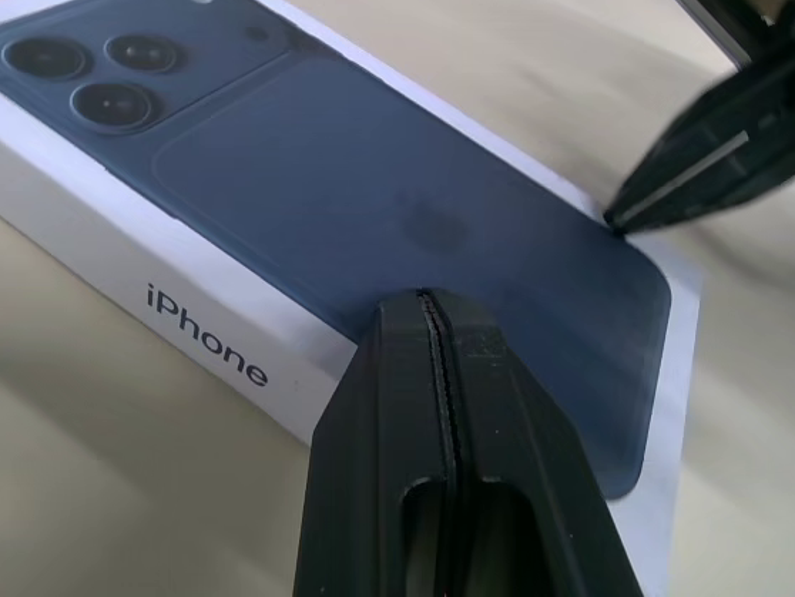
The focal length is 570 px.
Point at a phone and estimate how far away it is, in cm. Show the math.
Location: (271, 144)
Edge pixels: (57, 6), (653, 398)
Size in the image = √((653 - 57)² + (398 - 6)²) = 713 px
Real size ≈ 16.6 cm
Depth = focal length · real size / size in the image = 570 · 16.6 / 713 = 13.3 cm
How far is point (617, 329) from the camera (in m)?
0.13
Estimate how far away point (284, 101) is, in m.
0.14
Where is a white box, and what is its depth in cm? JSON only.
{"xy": [140, 255], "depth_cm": 10.4}
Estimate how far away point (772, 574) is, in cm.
13.2
